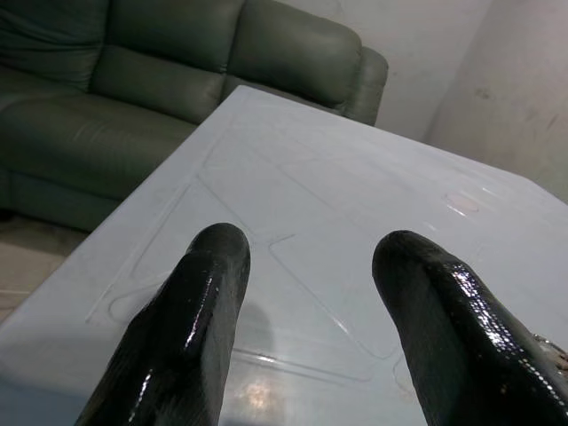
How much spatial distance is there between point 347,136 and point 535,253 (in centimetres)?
37.4

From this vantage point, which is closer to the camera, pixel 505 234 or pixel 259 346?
pixel 259 346

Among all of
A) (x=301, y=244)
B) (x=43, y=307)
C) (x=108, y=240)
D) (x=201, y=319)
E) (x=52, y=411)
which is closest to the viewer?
(x=201, y=319)

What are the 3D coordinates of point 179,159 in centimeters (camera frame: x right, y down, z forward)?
(-10.5, -5.3, 34.4)

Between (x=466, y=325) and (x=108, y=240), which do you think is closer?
(x=466, y=325)

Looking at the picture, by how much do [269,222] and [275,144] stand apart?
0.222 m

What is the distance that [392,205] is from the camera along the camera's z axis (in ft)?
1.384

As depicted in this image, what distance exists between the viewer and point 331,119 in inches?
30.21

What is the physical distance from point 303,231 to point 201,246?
21.1 centimetres

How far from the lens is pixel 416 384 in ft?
0.266

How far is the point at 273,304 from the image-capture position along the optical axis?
0.677 ft

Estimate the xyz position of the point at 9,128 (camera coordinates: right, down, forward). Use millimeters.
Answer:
(-696, -215, 876)

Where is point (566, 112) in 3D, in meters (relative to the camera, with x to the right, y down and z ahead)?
(0.808, -0.295, 1.015)

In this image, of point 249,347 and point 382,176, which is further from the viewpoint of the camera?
point 382,176

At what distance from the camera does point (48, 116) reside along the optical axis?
0.920 meters

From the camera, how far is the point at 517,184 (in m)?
0.786

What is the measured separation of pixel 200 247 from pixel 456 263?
0.059m

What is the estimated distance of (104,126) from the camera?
97.4cm

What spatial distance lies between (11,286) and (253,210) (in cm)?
91.4

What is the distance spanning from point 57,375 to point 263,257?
0.444ft

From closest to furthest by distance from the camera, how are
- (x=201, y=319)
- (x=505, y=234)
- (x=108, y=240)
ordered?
(x=201, y=319) < (x=108, y=240) < (x=505, y=234)

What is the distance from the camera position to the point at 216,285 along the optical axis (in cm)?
6.9

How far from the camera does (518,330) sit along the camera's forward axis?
0.204 ft
